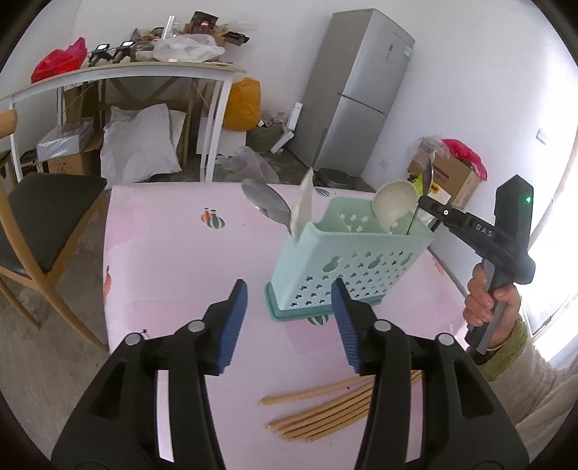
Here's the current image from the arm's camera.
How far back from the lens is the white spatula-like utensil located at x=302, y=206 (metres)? ~0.175 m
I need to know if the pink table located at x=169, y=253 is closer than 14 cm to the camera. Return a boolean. false
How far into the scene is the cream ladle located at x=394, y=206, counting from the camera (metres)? ~0.239 m
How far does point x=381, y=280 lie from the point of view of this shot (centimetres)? ~26.3 cm
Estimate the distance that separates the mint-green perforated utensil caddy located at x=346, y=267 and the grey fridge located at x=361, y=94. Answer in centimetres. ~180.8 cm
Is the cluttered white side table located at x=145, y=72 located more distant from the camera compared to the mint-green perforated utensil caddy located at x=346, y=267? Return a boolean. true
